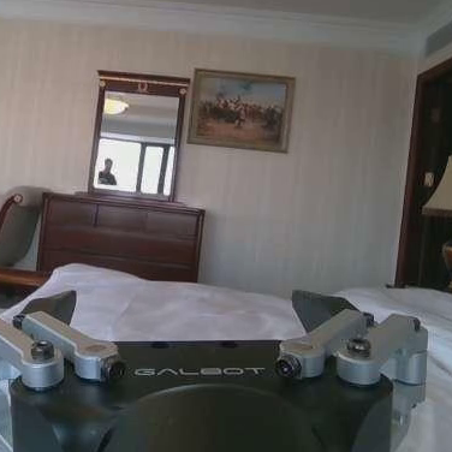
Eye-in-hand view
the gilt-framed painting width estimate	2.6 ft
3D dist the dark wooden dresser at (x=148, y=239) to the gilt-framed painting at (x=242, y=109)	4.2 ft
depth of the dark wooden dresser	10.8 ft
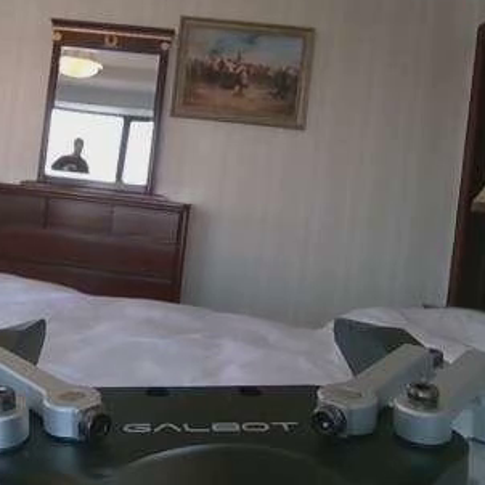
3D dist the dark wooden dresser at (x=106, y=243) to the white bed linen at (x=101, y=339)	6.7 ft
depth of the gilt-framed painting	12.2 ft
